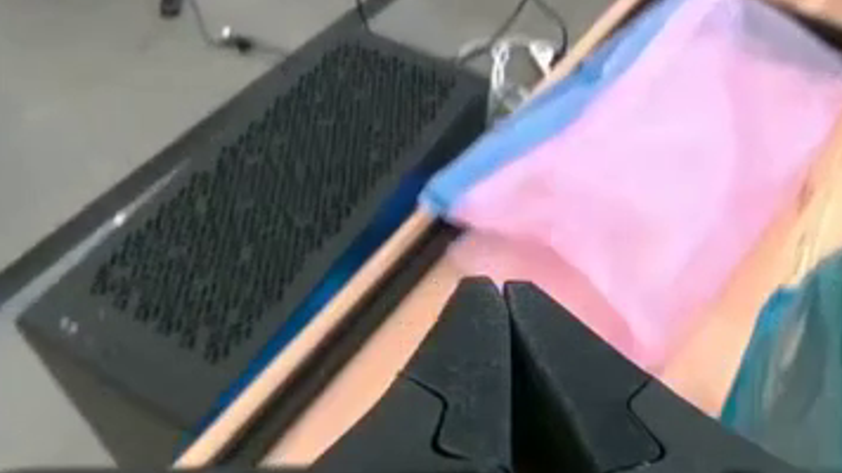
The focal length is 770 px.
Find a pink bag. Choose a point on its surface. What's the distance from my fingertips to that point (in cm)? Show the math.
Where the fingertips would meet: pixel (515, 322), depth ≈ 11.0 cm
Pink bag: pixel (623, 216), depth ≈ 57.8 cm
Ahead = object depth − fingertip depth = 57.8 − 11.0 = 46.8 cm
Right of the fingertips ≈ 12.5 cm
Down from the fingertips ≈ 0.2 cm
Total distance = √(ahead² + right² + down²) = √(46.8² + 12.5² + 0.2²) = 48.4 cm
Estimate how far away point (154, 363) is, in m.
0.750
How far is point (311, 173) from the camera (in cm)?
92.5
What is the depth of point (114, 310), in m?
0.790
